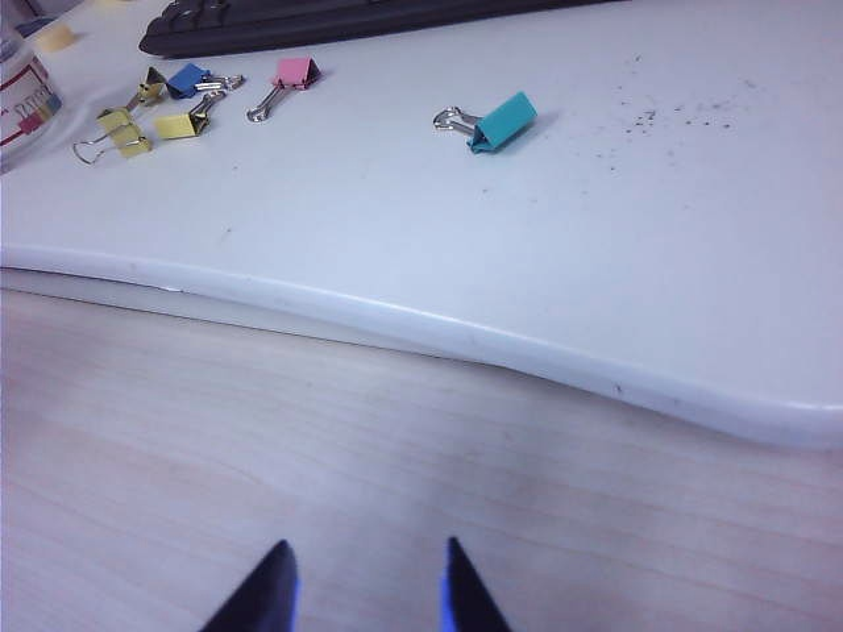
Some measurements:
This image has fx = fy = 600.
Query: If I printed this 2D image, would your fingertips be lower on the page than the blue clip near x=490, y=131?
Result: Yes.
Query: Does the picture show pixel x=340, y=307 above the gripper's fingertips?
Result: Yes.
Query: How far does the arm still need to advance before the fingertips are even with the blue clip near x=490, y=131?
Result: 178 millimeters ahead.
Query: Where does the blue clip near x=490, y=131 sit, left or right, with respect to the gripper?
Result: My answer: right.
